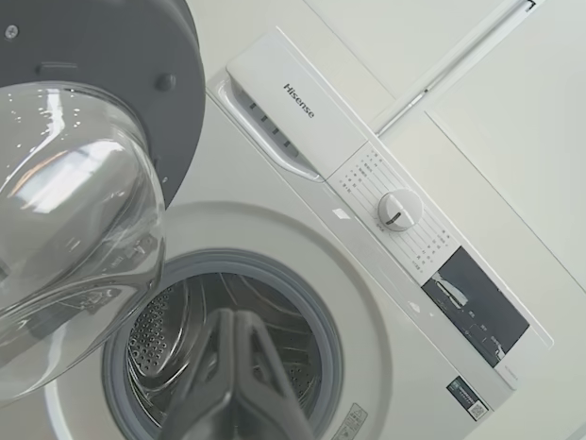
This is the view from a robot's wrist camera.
Query: Which of the point at (140, 149) and the point at (400, 185) is at the greater distance from the camera? Answer in JSON.
Result: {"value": "point at (400, 185)"}
Query: Is the point at (209, 140) less than 1000 mm out from the lens? Answer in JSON.
Result: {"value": true}
Query: Checking: how far is the point at (400, 185) from the point at (209, 140)? Use mm. Answer in JSON.
Result: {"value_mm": 246}
